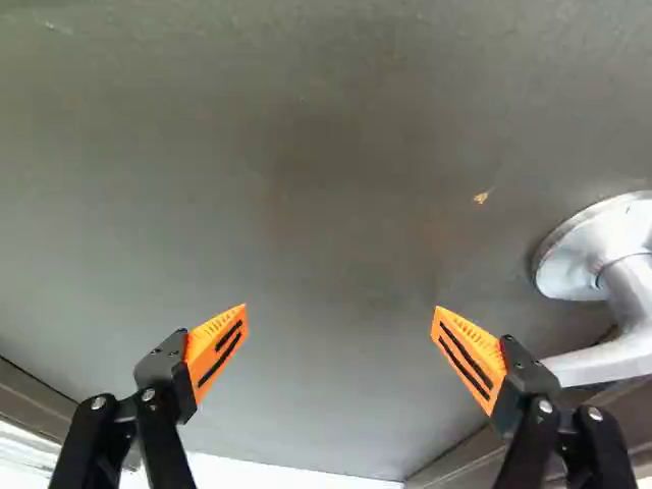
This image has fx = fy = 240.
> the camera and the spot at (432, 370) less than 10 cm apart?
No.
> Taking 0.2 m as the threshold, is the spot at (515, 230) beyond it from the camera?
No.
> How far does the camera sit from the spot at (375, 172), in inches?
5.3 in.
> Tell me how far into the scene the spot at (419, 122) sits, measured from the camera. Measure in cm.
11.7 cm.
